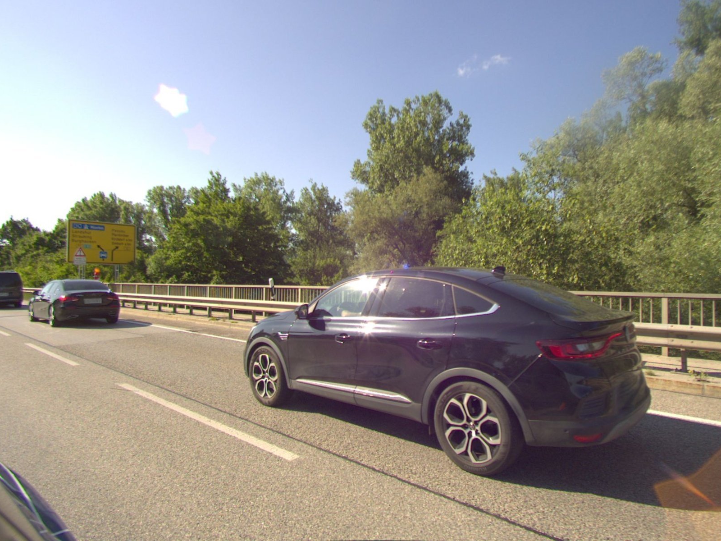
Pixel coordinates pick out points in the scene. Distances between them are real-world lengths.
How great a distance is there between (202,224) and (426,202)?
57.1 ft

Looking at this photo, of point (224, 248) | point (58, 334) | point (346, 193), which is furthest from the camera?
point (346, 193)

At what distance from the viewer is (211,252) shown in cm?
3186

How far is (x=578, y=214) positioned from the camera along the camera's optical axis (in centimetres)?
926

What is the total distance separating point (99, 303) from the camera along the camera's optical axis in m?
14.0

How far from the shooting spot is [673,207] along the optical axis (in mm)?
12567

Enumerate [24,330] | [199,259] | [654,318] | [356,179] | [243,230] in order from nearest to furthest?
1. [654,318]
2. [24,330]
3. [199,259]
4. [243,230]
5. [356,179]

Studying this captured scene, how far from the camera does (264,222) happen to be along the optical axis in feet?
101

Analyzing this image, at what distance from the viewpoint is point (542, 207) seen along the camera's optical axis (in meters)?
9.61

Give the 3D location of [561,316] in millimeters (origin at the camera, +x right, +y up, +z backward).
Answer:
(1364, -299, -2981)

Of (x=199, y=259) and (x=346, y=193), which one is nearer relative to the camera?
(x=199, y=259)

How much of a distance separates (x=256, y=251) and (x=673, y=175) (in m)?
23.5

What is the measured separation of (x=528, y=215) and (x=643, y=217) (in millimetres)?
5685

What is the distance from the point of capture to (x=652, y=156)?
13.3 metres

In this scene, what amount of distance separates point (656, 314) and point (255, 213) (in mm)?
32158

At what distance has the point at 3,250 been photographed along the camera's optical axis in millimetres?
57524

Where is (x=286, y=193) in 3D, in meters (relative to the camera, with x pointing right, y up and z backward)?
(-12.44, 12.78, -77.44)

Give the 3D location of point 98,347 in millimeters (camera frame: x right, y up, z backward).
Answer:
(-5656, -1619, -10000)

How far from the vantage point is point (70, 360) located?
849 centimetres

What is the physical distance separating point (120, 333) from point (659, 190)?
1588cm

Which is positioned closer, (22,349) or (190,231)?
(22,349)

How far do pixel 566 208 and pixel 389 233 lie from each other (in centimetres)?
3116

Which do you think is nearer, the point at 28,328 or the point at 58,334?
the point at 58,334
